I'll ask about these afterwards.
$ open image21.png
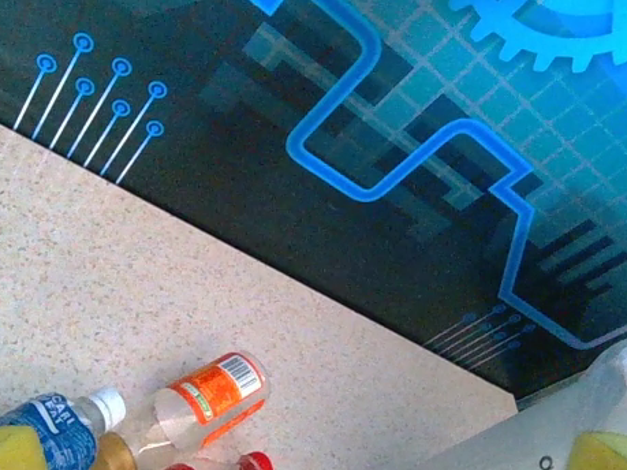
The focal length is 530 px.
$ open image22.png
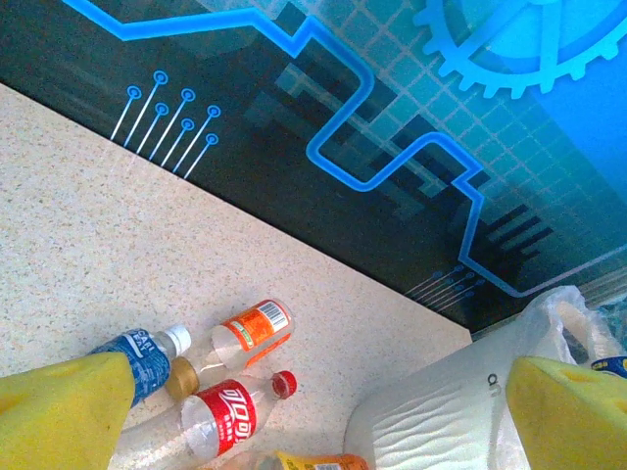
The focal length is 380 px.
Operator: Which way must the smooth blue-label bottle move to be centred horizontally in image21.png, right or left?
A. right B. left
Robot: A
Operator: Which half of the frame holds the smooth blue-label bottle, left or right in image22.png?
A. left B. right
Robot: A
